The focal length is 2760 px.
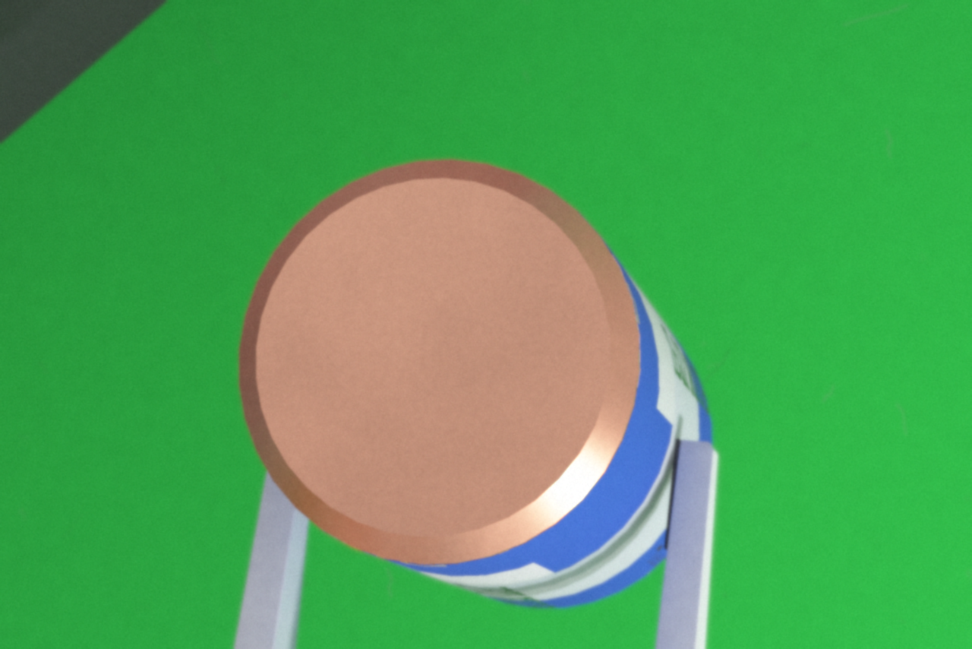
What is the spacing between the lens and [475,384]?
0.439 meters

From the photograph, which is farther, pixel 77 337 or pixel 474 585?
pixel 77 337

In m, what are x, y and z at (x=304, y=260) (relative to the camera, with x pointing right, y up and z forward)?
(-0.029, 0.010, 0.448)

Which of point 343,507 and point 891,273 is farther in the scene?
point 891,273

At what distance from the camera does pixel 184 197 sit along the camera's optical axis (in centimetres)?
73.9

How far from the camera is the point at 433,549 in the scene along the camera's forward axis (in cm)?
43.8

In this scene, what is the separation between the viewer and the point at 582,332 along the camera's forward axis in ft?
1.435

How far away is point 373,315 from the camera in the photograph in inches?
17.49

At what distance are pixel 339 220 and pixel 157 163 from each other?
0.986 ft

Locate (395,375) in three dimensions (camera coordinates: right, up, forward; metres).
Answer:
(-0.015, -0.008, 0.442)

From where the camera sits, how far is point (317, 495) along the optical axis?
0.441 metres

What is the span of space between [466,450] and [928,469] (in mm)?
320

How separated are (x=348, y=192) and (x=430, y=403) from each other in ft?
0.125

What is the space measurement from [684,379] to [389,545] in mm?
89

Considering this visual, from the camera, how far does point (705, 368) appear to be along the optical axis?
0.736 m

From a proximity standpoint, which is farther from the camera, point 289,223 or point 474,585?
point 289,223

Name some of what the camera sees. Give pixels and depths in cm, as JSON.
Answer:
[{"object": "can", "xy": [468, 385], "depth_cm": 43.9}]

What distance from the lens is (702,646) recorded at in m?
0.489
